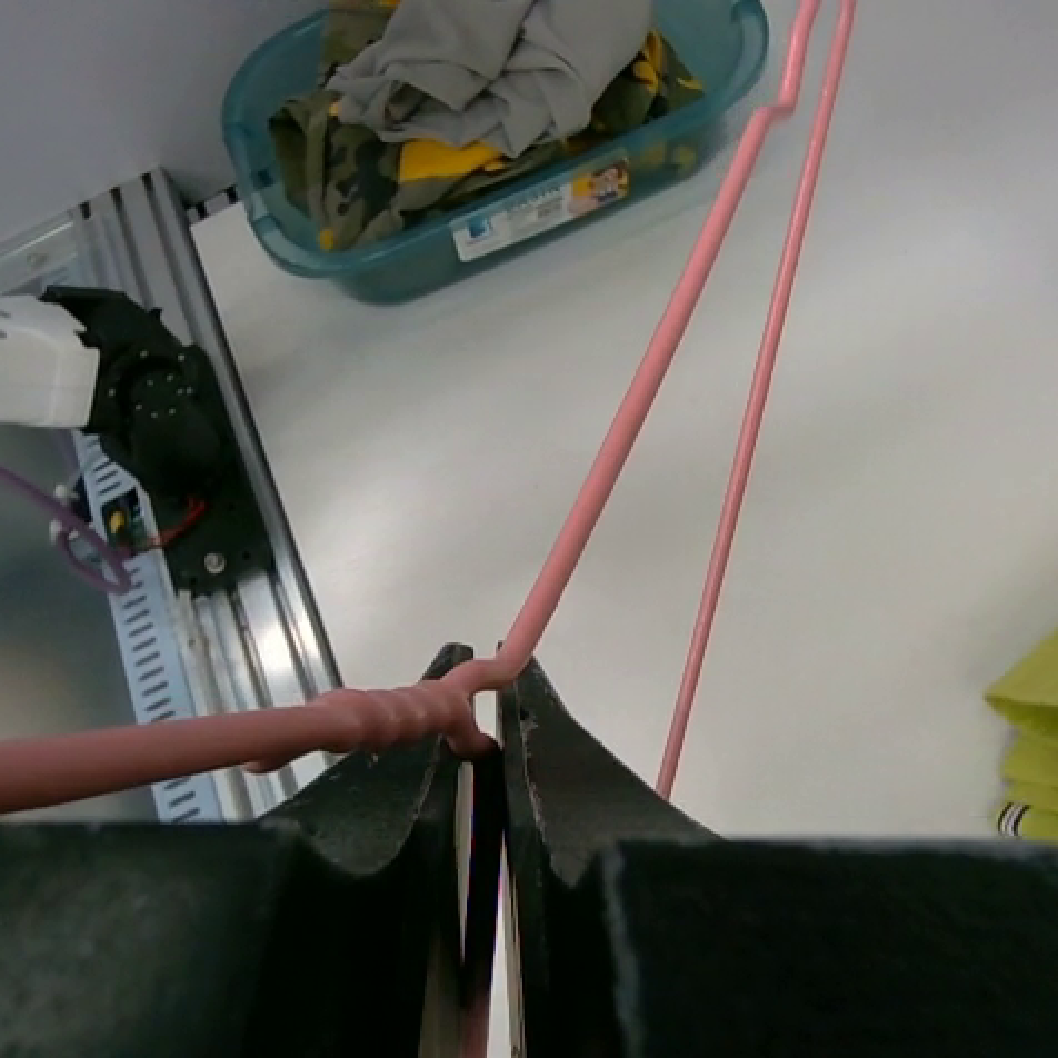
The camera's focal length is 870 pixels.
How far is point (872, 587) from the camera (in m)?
0.489
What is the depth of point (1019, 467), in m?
0.496
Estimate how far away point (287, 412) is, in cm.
62.3
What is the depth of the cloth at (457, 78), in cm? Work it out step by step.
Real size ≈ 17.6 cm
Endpoints: (332, 78), (612, 78)
Size in the image = 612 - 332 = 280 px
Distance from the camera = focal length × real size / size in the image = 870 × 17.6 / 280 = 54.7 cm
